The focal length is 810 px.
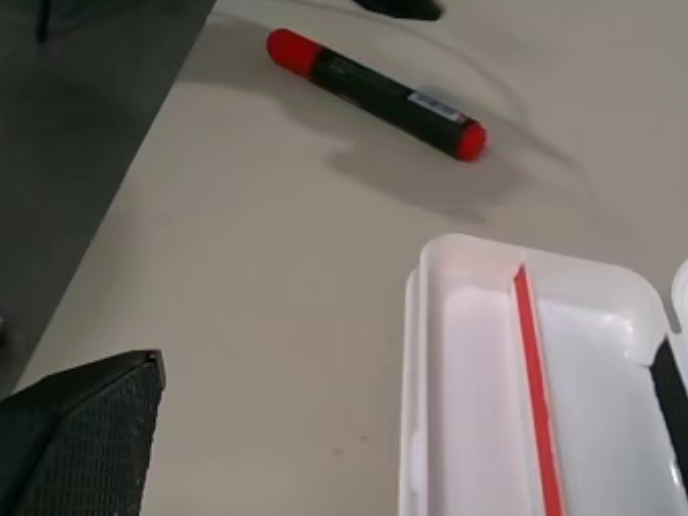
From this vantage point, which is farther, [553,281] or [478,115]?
[478,115]

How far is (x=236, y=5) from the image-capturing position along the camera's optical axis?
49.1 cm

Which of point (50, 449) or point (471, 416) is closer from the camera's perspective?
point (50, 449)

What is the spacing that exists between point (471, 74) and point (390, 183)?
0.423 feet

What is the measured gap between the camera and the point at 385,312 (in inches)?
11.75

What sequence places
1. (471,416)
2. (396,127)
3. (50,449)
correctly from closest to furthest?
(50,449) < (471,416) < (396,127)

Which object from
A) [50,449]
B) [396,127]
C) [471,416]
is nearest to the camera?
[50,449]

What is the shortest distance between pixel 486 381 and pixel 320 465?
0.07 m

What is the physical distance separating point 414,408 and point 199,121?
201mm

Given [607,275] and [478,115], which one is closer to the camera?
[607,275]

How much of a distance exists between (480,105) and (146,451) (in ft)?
1.20

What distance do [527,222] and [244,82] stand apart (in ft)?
0.53

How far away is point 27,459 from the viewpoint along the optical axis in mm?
68

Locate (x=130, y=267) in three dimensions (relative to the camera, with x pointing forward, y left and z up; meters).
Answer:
(0.299, 0.078, -0.004)

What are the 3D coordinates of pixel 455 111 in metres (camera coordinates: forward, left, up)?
(0.390, -0.054, 0.070)

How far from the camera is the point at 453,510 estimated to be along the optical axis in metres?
0.23

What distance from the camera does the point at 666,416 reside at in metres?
0.27

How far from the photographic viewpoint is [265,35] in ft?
1.52

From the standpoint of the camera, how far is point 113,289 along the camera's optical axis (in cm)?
28.9

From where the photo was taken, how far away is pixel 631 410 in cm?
26.9

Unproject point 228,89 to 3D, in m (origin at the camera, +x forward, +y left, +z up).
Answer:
(0.413, 0.058, 0.084)

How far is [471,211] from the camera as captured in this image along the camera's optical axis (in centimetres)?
35.5

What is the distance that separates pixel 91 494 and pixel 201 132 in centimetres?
31.3
